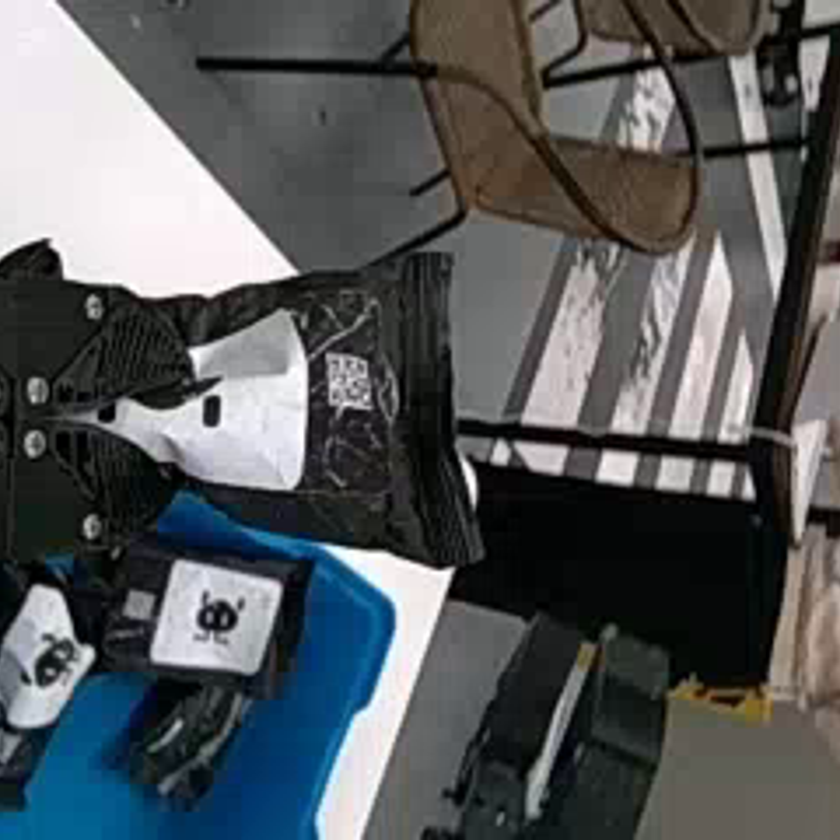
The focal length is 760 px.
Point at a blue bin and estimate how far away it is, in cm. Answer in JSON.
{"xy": [267, 771], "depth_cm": 52.1}
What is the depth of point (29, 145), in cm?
39.4
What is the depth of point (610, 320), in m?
3.152
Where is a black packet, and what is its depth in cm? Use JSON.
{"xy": [204, 621], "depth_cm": 42.7}
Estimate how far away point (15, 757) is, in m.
0.370
